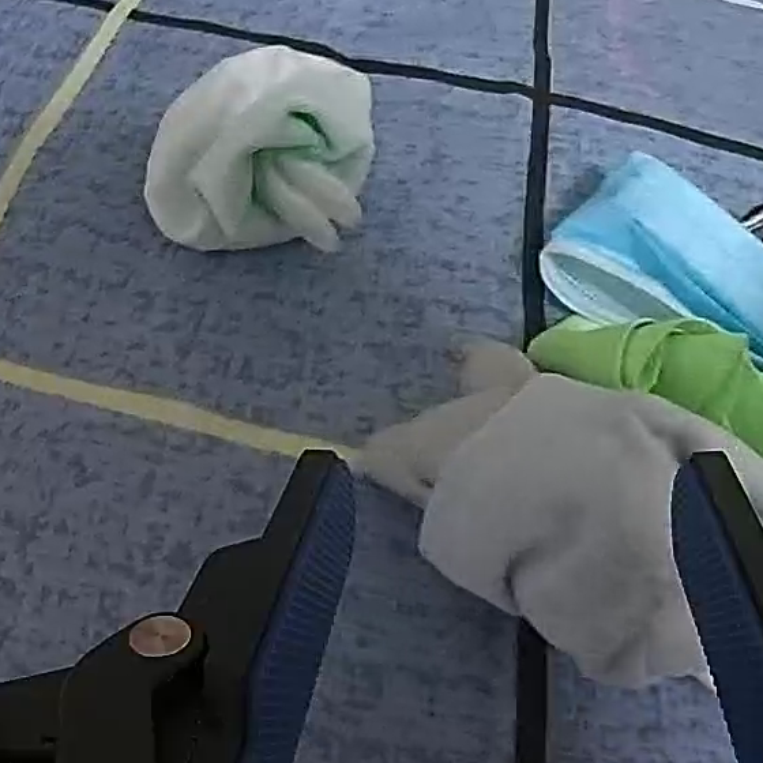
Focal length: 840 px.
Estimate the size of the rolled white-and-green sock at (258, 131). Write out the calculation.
Actual size ≈ 5.6 cm
Endpoints: (258, 48), (258, 250)
Size in the image = 250 − 48 = 202 px
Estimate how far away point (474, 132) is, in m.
0.29
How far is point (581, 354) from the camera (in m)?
0.19
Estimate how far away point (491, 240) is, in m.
0.26
